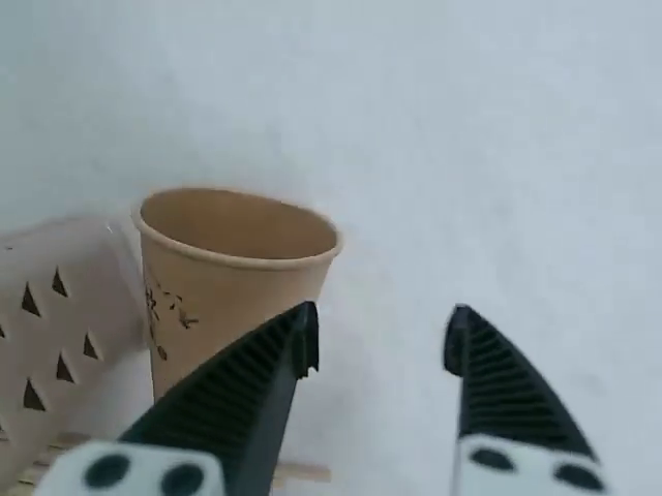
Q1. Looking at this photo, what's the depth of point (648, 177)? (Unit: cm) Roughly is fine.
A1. 20 centimetres

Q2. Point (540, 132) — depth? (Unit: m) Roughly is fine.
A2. 0.20 metres

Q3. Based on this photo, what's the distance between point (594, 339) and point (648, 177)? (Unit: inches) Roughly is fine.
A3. 3 inches

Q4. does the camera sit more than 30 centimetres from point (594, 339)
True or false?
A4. false

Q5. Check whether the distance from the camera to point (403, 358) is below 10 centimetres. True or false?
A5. false

